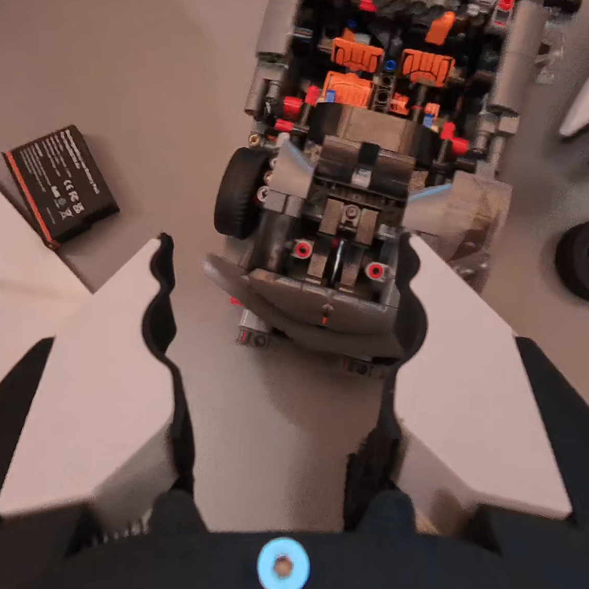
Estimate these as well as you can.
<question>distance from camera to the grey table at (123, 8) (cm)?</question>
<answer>23 cm, roughly.</answer>
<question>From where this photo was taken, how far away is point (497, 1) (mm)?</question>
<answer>It's roughly 175 mm from the lens.</answer>
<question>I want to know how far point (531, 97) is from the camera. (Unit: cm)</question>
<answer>Depth: 23 cm.</answer>
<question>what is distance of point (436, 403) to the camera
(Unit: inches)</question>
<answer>Roughly 3 in.</answer>
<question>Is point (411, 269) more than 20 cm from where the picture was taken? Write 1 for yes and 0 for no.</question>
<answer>0</answer>
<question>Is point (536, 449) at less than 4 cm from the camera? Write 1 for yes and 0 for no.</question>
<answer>0</answer>
